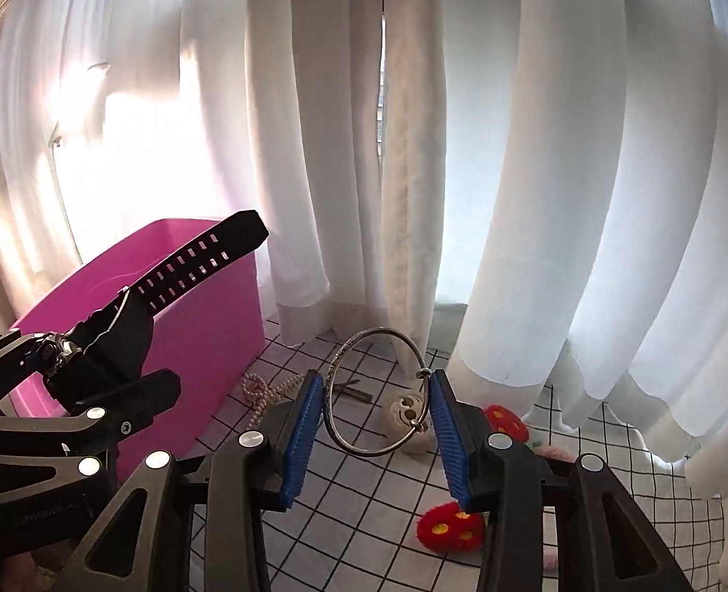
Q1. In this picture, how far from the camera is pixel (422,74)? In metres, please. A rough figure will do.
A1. 0.22 metres.

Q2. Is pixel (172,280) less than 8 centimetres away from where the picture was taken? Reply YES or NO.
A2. NO.

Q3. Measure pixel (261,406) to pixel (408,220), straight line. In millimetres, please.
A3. 267 millimetres.

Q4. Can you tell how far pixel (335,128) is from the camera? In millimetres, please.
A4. 308 millimetres.

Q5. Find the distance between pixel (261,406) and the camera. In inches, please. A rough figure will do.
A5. 14 inches.

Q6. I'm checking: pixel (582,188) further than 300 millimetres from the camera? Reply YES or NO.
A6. NO.

